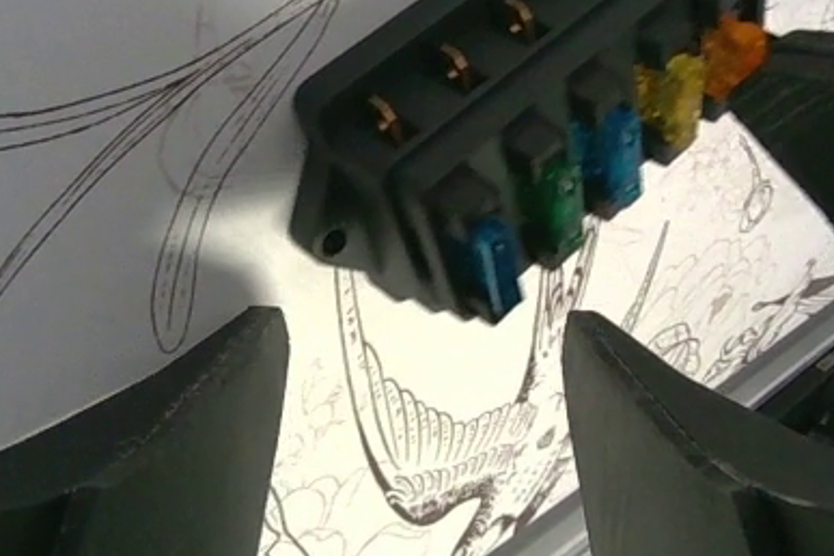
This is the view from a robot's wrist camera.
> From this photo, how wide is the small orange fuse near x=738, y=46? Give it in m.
Somewhere near 0.012 metres.
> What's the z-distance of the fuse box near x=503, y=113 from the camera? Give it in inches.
Estimated at 5.2 inches.
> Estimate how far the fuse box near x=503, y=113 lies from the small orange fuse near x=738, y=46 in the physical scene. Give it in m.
That's roughly 0.046 metres.
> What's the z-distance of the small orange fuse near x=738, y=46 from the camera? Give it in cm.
About 14.5 centimetres from the camera.
